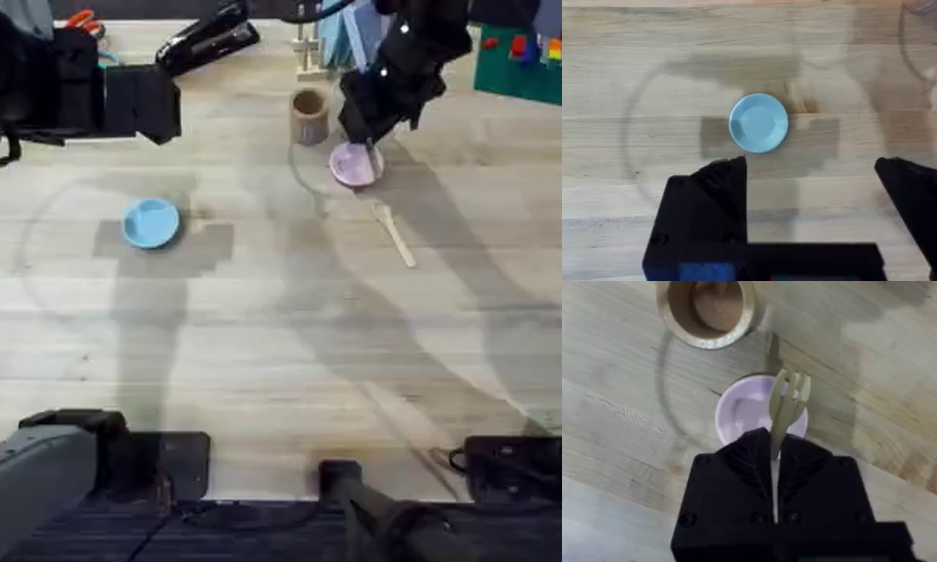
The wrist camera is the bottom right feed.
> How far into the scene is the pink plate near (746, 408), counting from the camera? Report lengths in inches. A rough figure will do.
Somewhere near 10 in.
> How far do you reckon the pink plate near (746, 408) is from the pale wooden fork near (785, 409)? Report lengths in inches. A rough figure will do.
Around 2 in.
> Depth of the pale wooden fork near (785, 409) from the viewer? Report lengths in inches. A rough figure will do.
8 in or so.
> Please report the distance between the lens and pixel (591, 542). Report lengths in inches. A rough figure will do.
Approximately 12 in.
